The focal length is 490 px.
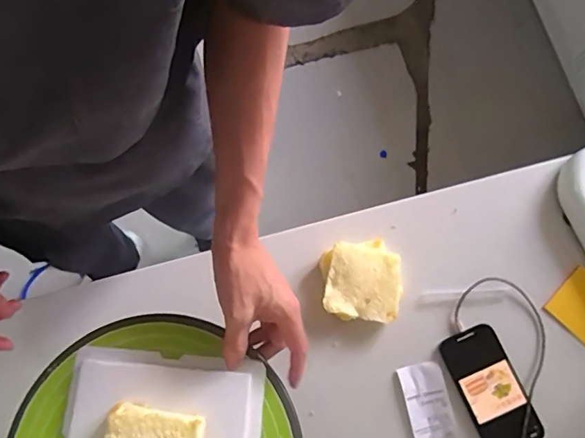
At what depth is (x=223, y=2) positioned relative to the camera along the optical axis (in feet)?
1.298

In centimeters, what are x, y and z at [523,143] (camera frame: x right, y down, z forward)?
(75.4, -24.8, 160.7)

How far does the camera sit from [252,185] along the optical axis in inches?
17.39

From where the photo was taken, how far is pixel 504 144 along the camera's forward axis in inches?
65.09

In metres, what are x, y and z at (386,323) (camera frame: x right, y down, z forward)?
(0.118, 0.132, 0.617)

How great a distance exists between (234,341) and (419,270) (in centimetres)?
28.6

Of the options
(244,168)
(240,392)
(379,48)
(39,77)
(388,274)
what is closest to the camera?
(39,77)

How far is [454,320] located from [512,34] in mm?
1377

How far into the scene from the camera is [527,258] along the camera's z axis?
2.141ft

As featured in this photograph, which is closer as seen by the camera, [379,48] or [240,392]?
[240,392]

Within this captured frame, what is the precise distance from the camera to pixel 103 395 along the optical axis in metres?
0.500

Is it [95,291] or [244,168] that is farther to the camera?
[95,291]

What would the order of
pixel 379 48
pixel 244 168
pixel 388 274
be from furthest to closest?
pixel 379 48 > pixel 388 274 > pixel 244 168

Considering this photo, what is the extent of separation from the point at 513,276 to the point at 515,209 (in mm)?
94

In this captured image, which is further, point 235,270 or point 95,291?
point 95,291

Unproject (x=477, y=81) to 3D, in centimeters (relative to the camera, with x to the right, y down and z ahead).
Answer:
(65.0, -48.5, 173.6)

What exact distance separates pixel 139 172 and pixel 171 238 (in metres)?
1.045

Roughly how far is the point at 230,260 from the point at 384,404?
0.315 m

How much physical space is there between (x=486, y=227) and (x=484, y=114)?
1.185 m

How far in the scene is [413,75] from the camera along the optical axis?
5.182ft

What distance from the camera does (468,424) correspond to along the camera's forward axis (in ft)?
1.974

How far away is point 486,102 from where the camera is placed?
1.711 meters

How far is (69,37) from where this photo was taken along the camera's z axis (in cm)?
27.1
